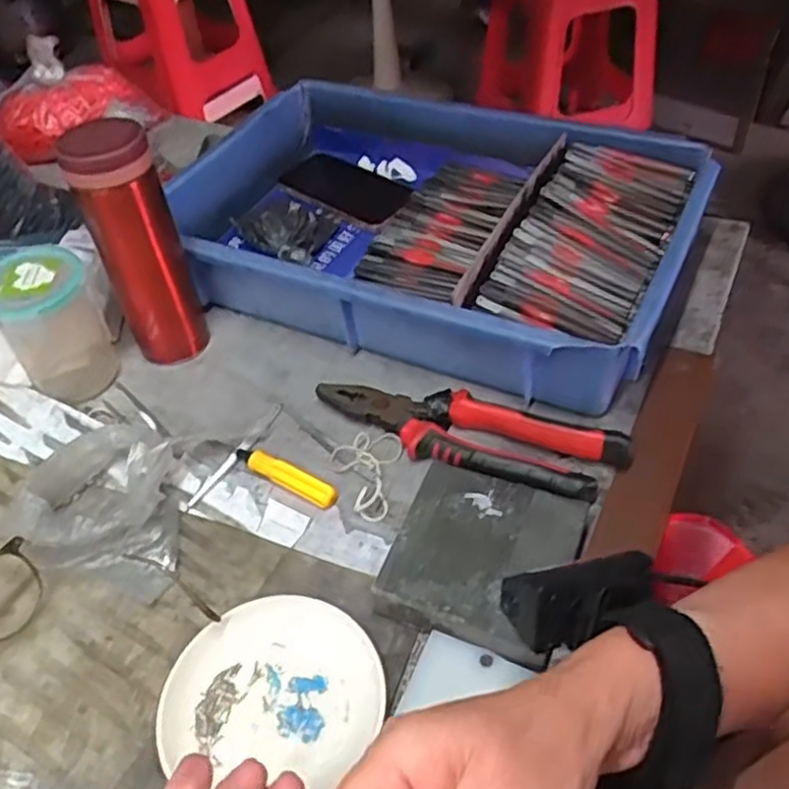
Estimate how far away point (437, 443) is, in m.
0.517
